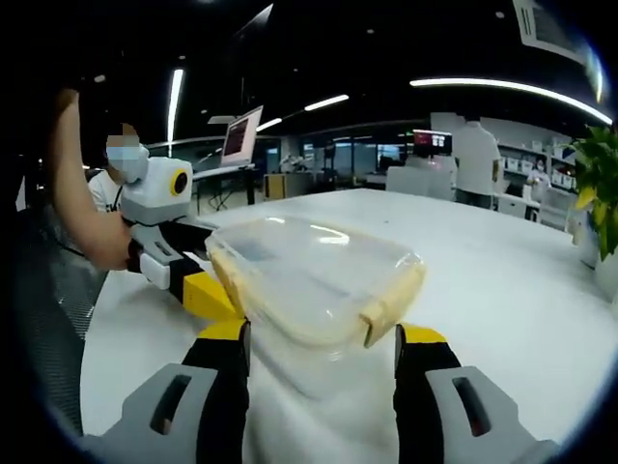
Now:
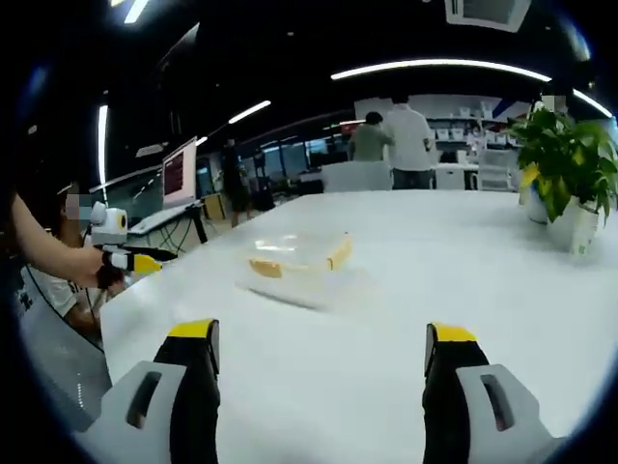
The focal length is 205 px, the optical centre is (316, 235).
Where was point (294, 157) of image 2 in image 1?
[364, 156]
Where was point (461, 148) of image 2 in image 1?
[527, 183]
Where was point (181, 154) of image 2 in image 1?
[245, 120]
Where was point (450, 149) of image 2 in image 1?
[517, 181]
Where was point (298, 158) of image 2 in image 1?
[369, 158]
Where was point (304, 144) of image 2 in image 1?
[377, 147]
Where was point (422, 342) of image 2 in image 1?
hidden
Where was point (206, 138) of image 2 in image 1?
[280, 120]
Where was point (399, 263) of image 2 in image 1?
[430, 260]
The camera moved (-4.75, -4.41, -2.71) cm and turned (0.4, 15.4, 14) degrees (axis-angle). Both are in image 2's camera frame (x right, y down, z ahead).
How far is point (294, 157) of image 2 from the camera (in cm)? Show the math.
Match in image 1: (364, 156)
Lens distortion: too large to triangulate
Estimated depth ≈ 524.2 cm
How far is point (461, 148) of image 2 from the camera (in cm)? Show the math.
Match in image 1: (527, 183)
Lens distortion: too large to triangulate
Estimated depth ≈ 379.6 cm
